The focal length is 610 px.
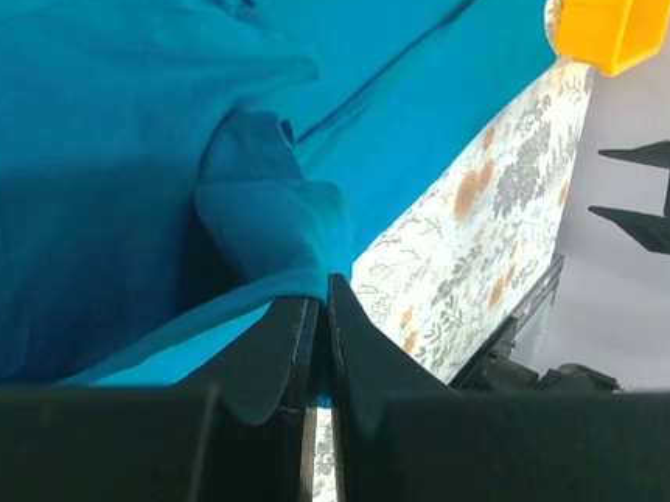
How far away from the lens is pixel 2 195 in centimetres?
18.7

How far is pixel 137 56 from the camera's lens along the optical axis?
0.20 metres

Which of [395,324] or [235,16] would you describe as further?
[395,324]

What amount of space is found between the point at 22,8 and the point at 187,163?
0.09m

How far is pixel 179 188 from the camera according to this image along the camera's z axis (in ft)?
0.79

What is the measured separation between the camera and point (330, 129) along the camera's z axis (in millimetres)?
318

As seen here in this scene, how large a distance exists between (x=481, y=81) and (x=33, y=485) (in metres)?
0.47

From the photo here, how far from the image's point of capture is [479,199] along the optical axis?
0.56 metres

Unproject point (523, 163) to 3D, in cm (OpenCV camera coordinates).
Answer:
(19.9, -9.2, 64.1)

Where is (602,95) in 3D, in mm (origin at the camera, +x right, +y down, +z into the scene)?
(360, -209, 810)

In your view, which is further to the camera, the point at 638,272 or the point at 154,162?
the point at 638,272

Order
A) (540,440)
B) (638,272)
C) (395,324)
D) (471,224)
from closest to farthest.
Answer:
1. (540,440)
2. (395,324)
3. (471,224)
4. (638,272)

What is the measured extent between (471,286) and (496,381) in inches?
6.65

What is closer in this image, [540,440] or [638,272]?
[540,440]

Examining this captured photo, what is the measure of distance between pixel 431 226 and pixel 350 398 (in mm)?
425

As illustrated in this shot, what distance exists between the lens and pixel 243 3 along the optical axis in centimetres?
23.3

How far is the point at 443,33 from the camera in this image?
39.0cm

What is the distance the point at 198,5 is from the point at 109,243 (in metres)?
0.09

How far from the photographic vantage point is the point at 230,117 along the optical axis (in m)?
0.25

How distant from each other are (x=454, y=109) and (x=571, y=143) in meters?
0.41

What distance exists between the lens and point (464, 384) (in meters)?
0.72

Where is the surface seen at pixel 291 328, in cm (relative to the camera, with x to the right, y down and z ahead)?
(-0.7, 1.3, 10.3)

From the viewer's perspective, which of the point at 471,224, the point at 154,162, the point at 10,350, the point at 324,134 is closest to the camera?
the point at 10,350
